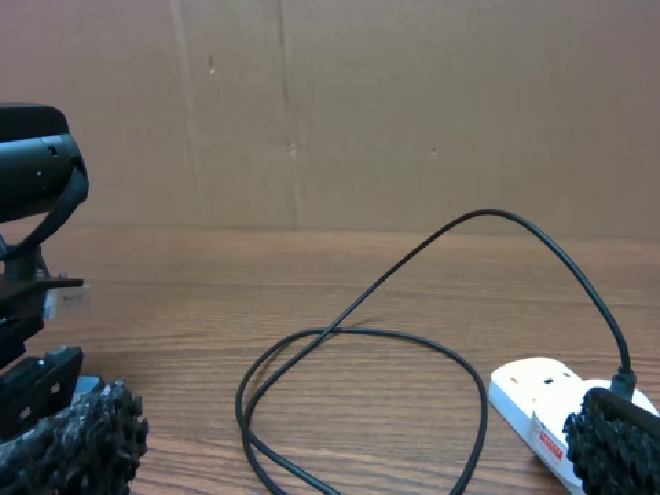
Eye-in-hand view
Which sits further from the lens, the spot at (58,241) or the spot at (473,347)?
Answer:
The spot at (58,241).
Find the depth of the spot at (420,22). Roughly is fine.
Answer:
52 centimetres.
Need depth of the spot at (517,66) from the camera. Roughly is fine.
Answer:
51 centimetres.
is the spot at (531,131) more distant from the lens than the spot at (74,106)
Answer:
No.
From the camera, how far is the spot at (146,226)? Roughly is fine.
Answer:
70 centimetres.
